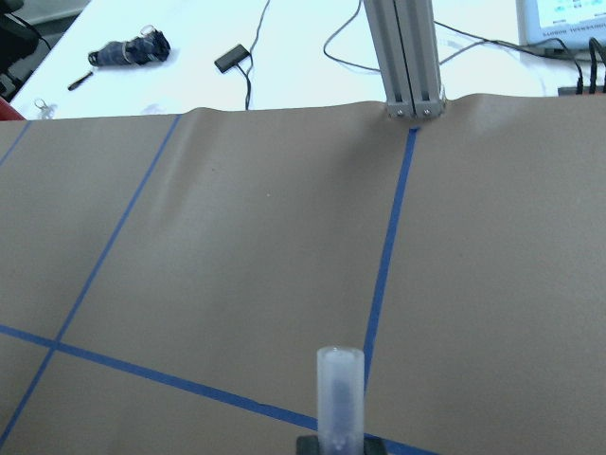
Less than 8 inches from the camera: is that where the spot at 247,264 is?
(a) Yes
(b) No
(b) No
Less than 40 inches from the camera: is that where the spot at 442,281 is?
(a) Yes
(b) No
(a) Yes
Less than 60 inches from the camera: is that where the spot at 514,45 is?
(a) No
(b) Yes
(b) Yes
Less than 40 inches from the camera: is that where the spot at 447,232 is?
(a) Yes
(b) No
(a) Yes
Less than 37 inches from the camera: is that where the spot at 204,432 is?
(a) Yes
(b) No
(a) Yes
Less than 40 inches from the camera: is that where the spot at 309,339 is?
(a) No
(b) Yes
(b) Yes
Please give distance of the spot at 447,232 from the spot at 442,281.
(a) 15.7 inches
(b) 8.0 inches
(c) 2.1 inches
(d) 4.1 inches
(c) 2.1 inches
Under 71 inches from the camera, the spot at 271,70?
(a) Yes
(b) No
(a) Yes
